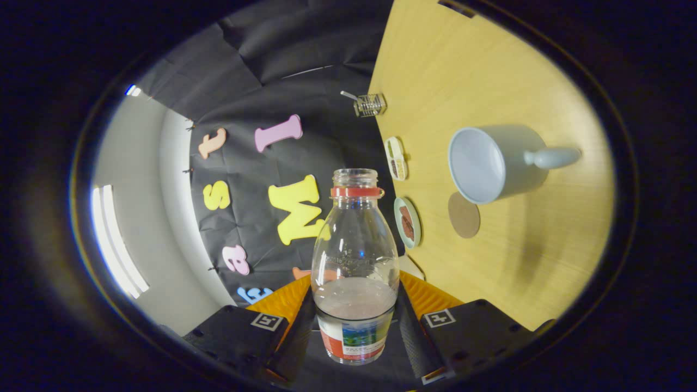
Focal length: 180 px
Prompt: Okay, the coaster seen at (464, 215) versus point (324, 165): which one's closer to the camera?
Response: the coaster seen at (464, 215)

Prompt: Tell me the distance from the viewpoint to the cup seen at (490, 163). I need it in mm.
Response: about 120mm

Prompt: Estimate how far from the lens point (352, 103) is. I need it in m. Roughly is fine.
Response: about 0.77m

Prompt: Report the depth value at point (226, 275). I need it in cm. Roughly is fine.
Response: about 94cm

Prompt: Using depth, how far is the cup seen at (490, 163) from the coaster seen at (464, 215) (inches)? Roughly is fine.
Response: about 9in

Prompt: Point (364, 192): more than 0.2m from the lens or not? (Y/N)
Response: N

